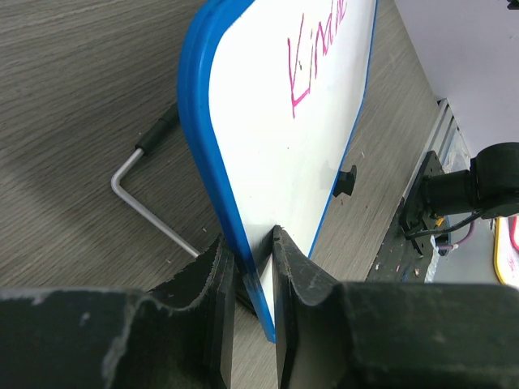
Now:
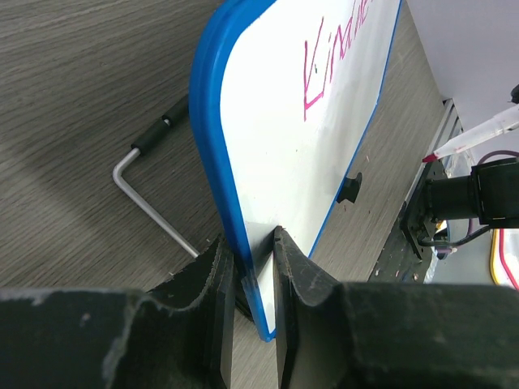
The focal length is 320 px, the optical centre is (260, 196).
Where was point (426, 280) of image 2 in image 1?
[427, 277]
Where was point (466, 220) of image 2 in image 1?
[465, 216]
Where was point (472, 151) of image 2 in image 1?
[469, 149]
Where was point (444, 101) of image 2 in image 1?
[439, 101]
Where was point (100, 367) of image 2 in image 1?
on the gripper
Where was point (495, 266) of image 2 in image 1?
[499, 262]
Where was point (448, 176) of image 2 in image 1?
[446, 172]
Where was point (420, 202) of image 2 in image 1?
[418, 197]
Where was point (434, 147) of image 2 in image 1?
[430, 145]
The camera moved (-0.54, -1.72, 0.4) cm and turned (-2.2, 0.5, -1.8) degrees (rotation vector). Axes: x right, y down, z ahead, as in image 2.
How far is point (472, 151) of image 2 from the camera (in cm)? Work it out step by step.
Match in image 1: (469, 149)
Lens distortion: small
Corrected for the turn = (469, 149) rotated by (2.2, -0.5, 1.8) degrees = (468, 143)
Shift in y = 143 - 151 = -8 px, too small to triangulate
Depth ~ 70.3 cm
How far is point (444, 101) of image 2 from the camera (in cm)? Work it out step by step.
Match in image 1: (439, 101)
Lens distortion: small
Corrected for the turn = (439, 101) rotated by (2.2, -0.5, 1.8) degrees = (441, 94)
Shift in y = 94 - 101 = -7 px, too small to triangulate
Depth ~ 65.0 cm
